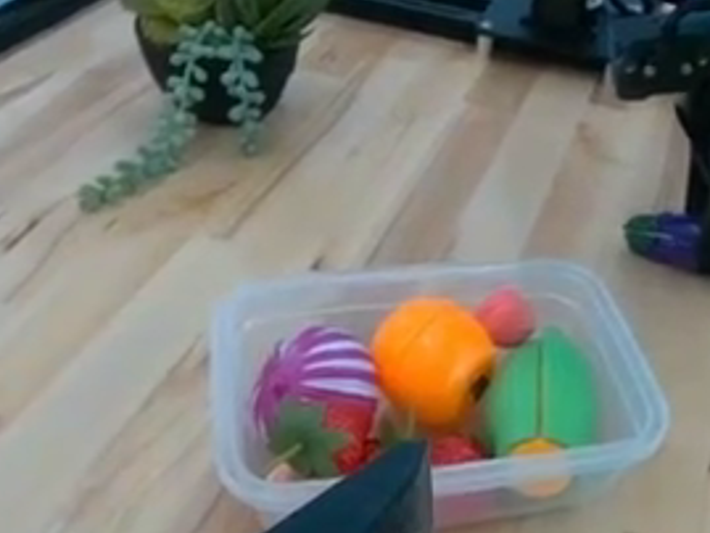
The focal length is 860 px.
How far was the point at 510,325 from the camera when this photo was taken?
381mm

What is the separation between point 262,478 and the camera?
0.30m

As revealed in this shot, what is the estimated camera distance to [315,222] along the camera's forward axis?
51.6cm

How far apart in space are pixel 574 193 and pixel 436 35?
250 mm

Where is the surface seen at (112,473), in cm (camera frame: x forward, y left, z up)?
(37.1, 9.8, -8.6)

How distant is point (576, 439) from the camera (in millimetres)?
322

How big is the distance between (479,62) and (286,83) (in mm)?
181

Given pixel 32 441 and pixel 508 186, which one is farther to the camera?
pixel 508 186

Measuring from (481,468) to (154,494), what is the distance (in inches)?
5.51

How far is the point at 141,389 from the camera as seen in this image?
0.41m

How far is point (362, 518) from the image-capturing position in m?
0.08

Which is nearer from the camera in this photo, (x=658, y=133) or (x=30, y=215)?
(x=30, y=215)

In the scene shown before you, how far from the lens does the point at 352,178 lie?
0.56 meters

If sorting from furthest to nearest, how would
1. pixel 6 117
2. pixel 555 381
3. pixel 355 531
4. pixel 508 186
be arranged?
pixel 6 117
pixel 508 186
pixel 555 381
pixel 355 531

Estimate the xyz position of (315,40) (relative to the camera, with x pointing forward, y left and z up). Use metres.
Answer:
(0.714, 0.028, 0.179)

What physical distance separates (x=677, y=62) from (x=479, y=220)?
0.16 meters

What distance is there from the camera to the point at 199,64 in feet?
1.81

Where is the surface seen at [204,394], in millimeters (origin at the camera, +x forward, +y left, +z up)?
(406, 66, -59)

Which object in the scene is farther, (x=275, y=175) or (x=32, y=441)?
(x=275, y=175)

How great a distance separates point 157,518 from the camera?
1.153 ft

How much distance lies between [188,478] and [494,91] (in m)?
0.41

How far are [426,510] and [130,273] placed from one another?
0.40 meters

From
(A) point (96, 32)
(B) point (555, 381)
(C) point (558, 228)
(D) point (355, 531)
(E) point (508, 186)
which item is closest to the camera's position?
(D) point (355, 531)
